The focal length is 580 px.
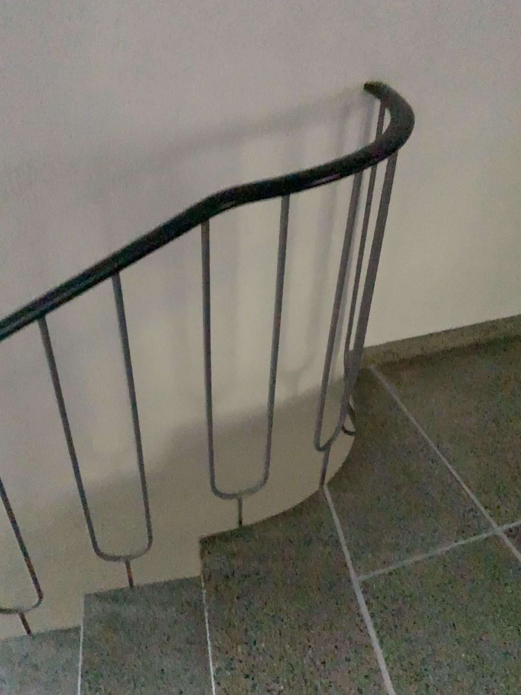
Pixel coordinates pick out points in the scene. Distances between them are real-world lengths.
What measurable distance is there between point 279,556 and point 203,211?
0.88 meters

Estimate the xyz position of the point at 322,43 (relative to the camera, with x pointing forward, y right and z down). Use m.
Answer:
(1.32, 0.14, -0.68)

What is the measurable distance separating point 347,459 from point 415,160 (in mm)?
866

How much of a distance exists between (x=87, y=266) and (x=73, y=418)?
1.71 ft

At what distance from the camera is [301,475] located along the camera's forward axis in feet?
7.25

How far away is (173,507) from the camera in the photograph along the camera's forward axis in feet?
7.01

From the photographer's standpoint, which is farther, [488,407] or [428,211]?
[488,407]

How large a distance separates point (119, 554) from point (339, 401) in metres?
0.94

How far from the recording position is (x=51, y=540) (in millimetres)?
2025

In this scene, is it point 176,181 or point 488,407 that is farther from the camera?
point 488,407

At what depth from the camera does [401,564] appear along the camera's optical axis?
141 cm

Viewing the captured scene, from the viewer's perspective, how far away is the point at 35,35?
1.13 metres

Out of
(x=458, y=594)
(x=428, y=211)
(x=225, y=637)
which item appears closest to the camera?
(x=225, y=637)

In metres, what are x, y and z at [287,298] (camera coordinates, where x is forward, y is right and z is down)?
(1.75, 0.09, -0.13)

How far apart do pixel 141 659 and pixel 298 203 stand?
122 centimetres

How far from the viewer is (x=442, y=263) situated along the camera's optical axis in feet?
6.10

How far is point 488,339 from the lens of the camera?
210 cm

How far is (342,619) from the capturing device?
1307 millimetres

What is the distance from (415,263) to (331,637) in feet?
3.61

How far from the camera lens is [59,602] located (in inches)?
86.9

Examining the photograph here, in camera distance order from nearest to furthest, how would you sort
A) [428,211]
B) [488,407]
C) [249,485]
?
[428,211] → [488,407] → [249,485]

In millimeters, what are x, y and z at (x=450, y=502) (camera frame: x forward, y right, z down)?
(1564, 516, 438)

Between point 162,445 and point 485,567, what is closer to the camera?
point 485,567
